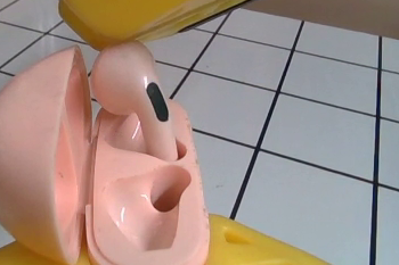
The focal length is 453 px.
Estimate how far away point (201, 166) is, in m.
0.39
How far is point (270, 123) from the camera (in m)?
0.44
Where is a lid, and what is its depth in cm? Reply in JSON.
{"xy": [32, 150], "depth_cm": 6.5}
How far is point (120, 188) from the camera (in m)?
0.08
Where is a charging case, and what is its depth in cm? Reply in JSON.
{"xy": [147, 242], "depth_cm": 7.4}
